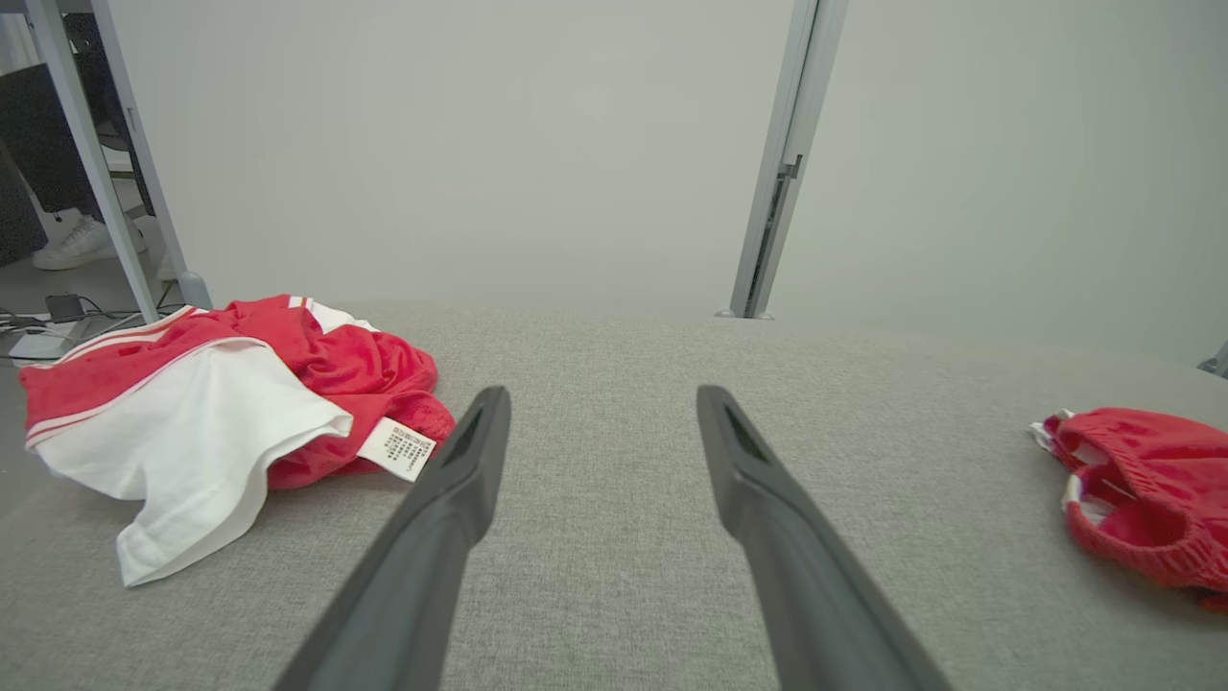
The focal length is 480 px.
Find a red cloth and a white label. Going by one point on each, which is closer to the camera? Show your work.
Red cloth: pixel (356, 366), depth ≈ 30.2 cm
White label: pixel (398, 449), depth ≈ 24.3 cm
Compare the depths: 24.3 < 30.2
Closer: white label
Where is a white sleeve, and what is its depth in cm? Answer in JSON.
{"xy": [224, 414], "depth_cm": 21.3}
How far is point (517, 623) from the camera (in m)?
0.19
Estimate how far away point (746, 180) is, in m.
0.74
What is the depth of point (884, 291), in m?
0.82
